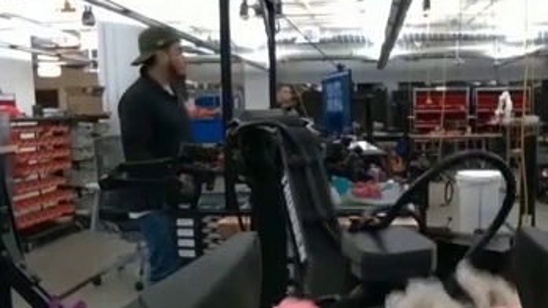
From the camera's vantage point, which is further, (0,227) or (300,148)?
(0,227)

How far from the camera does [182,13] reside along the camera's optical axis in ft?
17.440

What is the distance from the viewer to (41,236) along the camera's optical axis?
15.611 ft

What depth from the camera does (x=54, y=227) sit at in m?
4.872

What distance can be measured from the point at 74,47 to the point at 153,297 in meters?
5.662

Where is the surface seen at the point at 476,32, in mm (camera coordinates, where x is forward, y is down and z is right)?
(5143, -1281, 2130)

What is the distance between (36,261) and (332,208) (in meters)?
4.357

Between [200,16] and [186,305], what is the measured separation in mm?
5495

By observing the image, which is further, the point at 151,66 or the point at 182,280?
the point at 151,66

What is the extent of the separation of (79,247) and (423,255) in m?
4.742

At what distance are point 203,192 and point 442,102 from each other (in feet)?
11.523

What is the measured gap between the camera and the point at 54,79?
5.231 m

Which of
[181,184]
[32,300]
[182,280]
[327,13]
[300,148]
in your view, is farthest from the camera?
[327,13]

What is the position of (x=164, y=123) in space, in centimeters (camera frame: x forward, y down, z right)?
(241.2, -13.8, -49.2)

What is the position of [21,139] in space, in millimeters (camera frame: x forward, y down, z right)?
(4767, -126, -2198)

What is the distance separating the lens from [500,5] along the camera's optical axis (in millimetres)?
5037

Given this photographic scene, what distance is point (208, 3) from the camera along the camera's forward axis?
5.335 meters

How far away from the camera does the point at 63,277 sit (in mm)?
3867

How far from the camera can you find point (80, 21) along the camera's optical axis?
5.232 metres

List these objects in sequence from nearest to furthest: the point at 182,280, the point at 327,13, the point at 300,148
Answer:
the point at 182,280 → the point at 300,148 → the point at 327,13

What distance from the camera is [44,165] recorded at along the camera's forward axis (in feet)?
16.096

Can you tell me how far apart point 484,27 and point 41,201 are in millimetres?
4617
